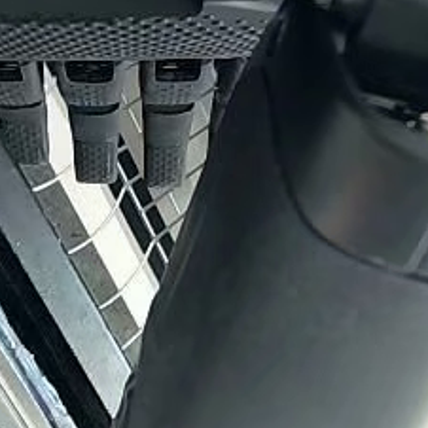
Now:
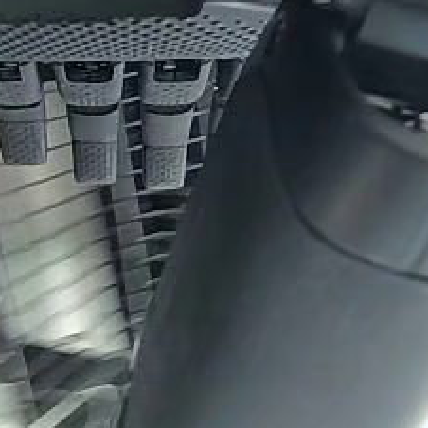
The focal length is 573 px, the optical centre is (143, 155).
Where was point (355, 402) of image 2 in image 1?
on the gripper
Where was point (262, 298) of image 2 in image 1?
on the gripper
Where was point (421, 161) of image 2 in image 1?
on the gripper
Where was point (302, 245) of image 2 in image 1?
on the gripper
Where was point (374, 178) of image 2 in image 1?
on the gripper
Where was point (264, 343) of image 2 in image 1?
on the gripper
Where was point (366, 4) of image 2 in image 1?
on the gripper
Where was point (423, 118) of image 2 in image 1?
on the gripper
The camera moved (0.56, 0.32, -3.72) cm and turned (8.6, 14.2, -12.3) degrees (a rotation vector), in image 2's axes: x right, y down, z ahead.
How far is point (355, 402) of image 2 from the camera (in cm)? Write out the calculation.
Same point in image 1: it moves with the camera, so can't triangulate
Estimated depth: about 6.7 cm
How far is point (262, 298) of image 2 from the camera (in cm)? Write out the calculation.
Same point in image 1: it moves with the camera, so can't triangulate
Estimated depth: about 6.4 cm
